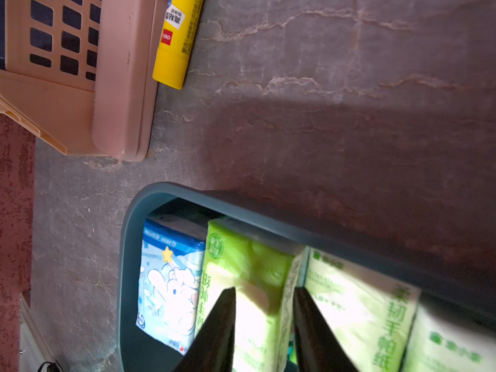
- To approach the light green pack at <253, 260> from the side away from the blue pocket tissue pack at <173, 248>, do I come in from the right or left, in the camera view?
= right
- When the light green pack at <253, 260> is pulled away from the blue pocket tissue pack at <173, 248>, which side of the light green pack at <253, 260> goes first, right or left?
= right
